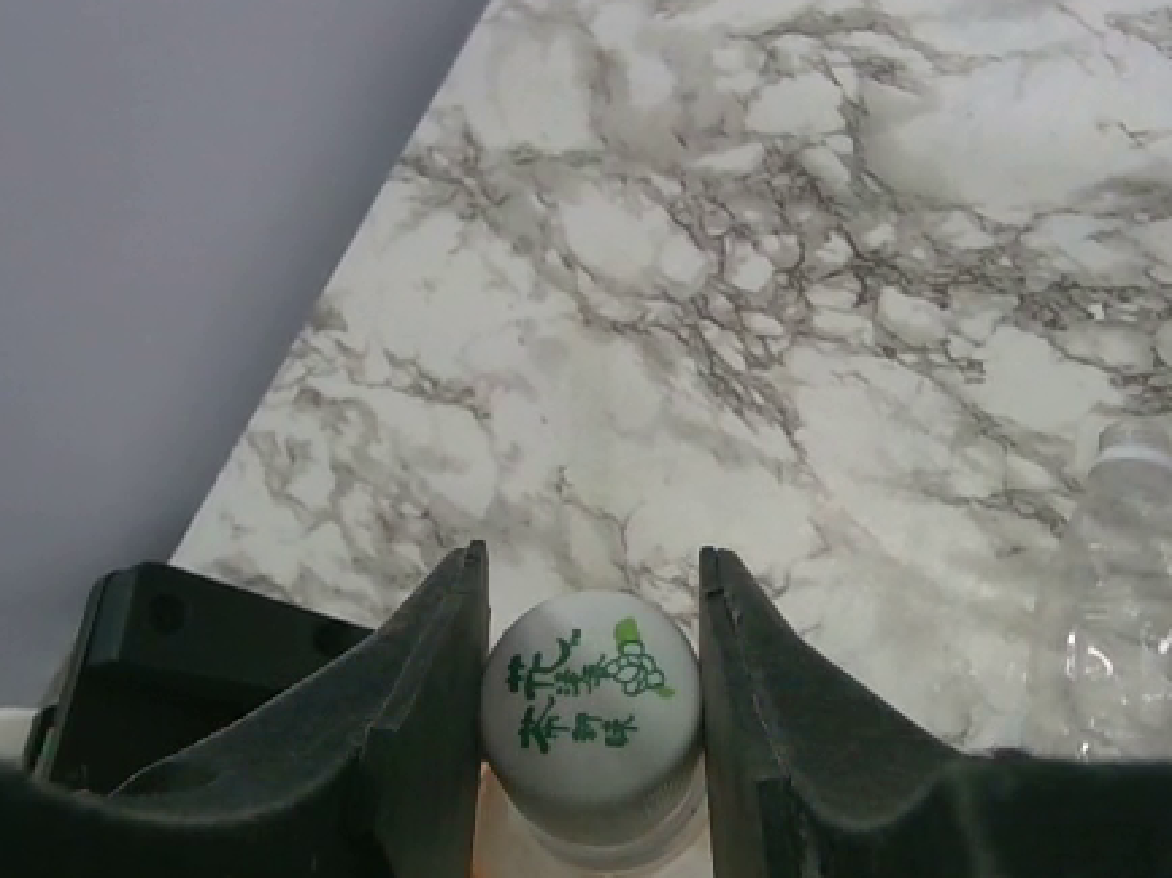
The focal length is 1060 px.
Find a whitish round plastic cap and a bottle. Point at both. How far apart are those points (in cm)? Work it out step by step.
Whitish round plastic cap: pixel (592, 692), depth ≈ 13.0 cm
Bottle: pixel (1127, 652), depth ≈ 42.0 cm
Gap across the image ≈ 20.6 cm
Depth gap = 42.0 - 13.0 = 29.0 cm
Total distance = √(gap across the image² + depth gap²) = √(20.6² + 29.0²) = 35.6 cm
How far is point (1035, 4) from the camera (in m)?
0.527
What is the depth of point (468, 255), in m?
0.661
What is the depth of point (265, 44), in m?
0.660
